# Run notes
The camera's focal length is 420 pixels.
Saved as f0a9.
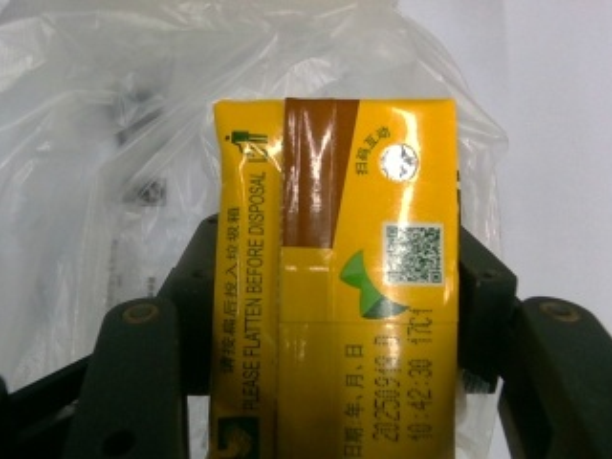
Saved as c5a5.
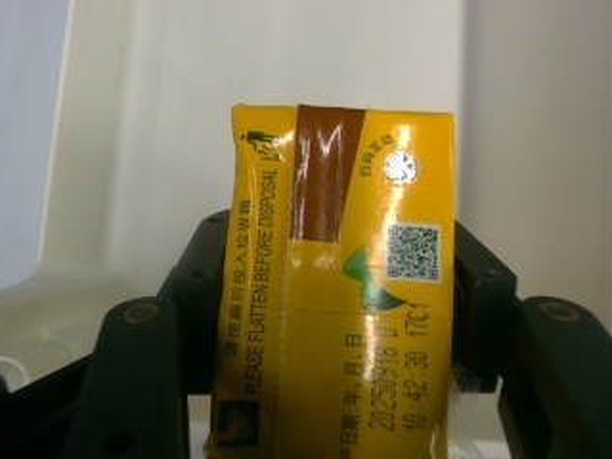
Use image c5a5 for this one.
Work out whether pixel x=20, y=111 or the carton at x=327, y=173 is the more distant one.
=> pixel x=20, y=111
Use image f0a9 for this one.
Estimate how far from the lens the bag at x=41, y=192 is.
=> 6.6 in
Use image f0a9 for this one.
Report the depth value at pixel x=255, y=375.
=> 2.8 in
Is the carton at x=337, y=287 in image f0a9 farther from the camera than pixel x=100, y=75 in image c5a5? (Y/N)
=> N
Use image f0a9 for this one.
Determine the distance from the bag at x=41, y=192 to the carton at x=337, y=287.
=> 6.0 in
